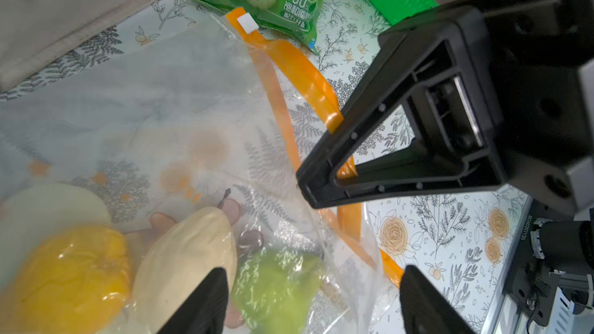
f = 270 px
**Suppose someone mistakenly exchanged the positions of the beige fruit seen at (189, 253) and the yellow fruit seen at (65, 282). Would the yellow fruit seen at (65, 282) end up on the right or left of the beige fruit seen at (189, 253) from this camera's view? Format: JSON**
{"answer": "right"}

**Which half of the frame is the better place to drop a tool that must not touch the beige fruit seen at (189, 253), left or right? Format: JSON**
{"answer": "right"}

